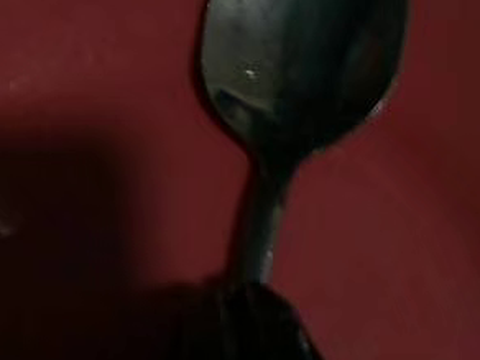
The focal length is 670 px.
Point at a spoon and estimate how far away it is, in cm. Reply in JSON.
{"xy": [308, 5], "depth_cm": 11.9}
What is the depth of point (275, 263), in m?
0.12
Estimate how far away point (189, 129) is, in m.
0.13
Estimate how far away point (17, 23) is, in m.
0.14
